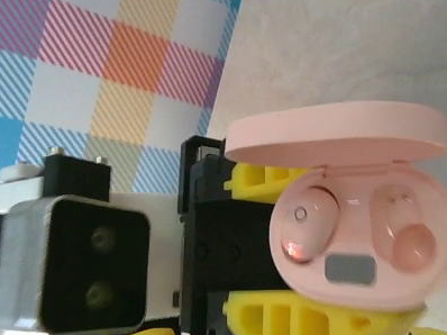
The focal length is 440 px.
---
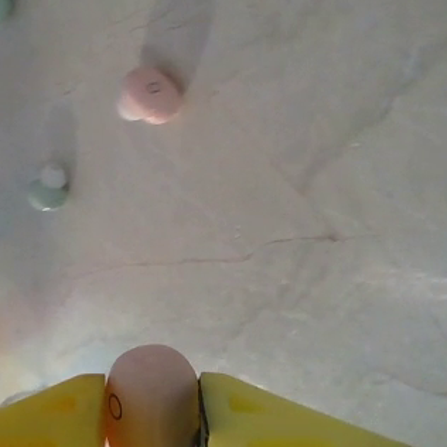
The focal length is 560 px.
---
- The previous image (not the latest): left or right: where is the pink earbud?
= right
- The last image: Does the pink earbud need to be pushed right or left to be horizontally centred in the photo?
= right
